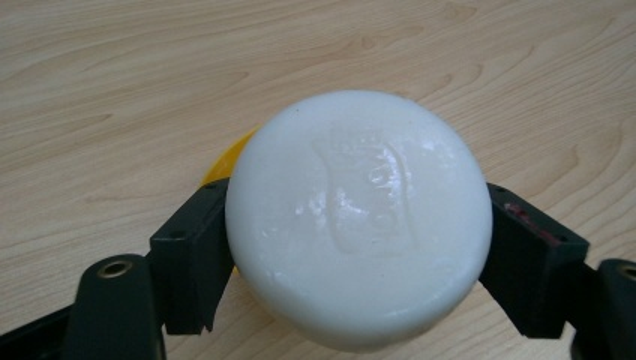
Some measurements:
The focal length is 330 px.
Depth of point (0, 192) from the viewer? (in millimetres) Leave out the unit.
=> 187
Which is the more distant of point (254, 248) and point (29, 224)?
=> point (29, 224)
Report the depth value at point (324, 129). (in millimetres) Leave out the unit.
=> 80
Verify: point (345, 72) has smaller depth from the camera than point (545, 285). (Y/N)
=> N.
Not the pixel distance, the real one: how far is point (345, 72) from point (29, 224)? (in millimetres) Leave out the unit.
=> 226
Depth of point (416, 81) from the viewer? (in millimetres) Leave out the unit.
=> 259
